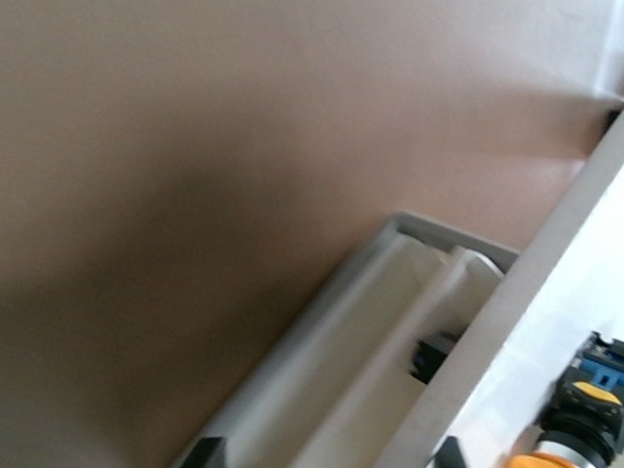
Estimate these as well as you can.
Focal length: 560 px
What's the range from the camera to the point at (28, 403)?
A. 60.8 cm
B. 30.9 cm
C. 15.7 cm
B
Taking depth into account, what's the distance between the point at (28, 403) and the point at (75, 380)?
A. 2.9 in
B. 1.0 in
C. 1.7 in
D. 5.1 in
B
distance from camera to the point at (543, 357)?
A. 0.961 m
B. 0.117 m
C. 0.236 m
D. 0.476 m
C
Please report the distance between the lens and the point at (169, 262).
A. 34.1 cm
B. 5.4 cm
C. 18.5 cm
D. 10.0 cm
A
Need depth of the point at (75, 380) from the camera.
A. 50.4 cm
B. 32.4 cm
B
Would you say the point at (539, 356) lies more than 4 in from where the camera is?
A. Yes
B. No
A
